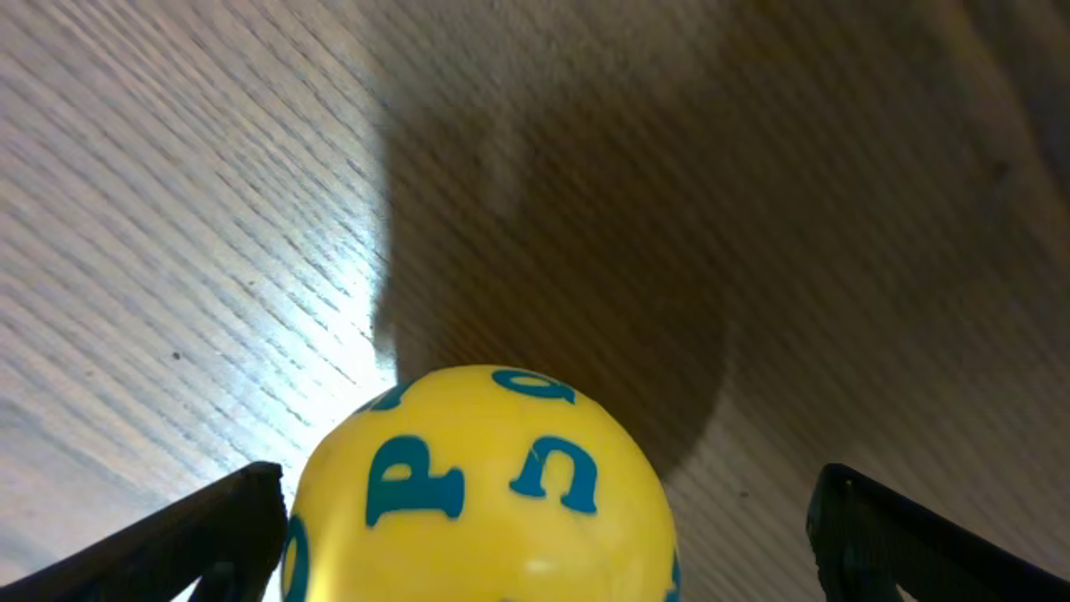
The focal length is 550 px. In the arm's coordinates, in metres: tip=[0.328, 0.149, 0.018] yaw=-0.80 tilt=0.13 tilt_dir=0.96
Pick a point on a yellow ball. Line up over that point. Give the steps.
Yellow ball: at (480, 495)
Spot straight below the gripper: (540, 407)
Gap right in the picture ≈ -0.006 m
Gap up in the picture ≈ 0.015 m (as if seen from straight overhead; perspective puts the point's pixel below the landing spot)
Picture right, in the arm's axes = (cos(yaw), sin(yaw)) = (cos(-0.80), sin(-0.80)) = (0.697, -0.717)
Picture up, in the arm's axes = (-sin(yaw), cos(yaw)) = (0.717, 0.697)
Move = gap right × picture right + gap up × picture up = -0.006 × (0.697, -0.717) + 0.015 × (0.717, 0.697) = (0.007, 0.015) m
Target = tip + move = (0.328, 0.149) + (0.007, 0.015) = (0.335, 0.164) m
Length of the move = √(0.007² + 0.015²) = 0.017 m
Lined up before the move (within 0.02 m)? 0.017 < 0.02, so yes
